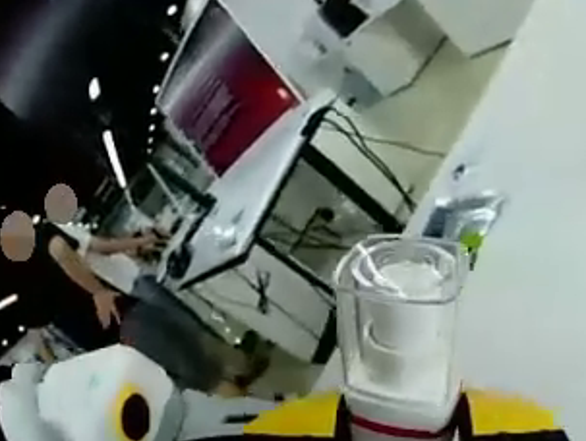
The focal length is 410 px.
Prompt: Is the separation between the point at (387, 28) and the camera under 500 centimetres?
Response: Yes.

Prompt: Is the separation between the sachet at (457, 225) and the camera under 22 centimetres?
Response: No.

Prompt: Is the separation between the point at (258, 107) and the camera under 140 centimetres?
Response: Yes.

Prompt: Is the separation between the point at (492, 53) and the camera under 180 centimetres?
Response: No.

Prompt: Is the separation between the point at (285, 4) and the camera under 300 centimetres?
Response: No.

Prompt: Is the separation between the point at (455, 225) and the camera under 60 centimetres?
Response: Yes.

Prompt: The point at (310, 238) farther than the point at (492, 341) by? I need it in centimeters. No need to be exact. Reply in plain English.
Response: The point at (310, 238) sits 228 centimetres further back.

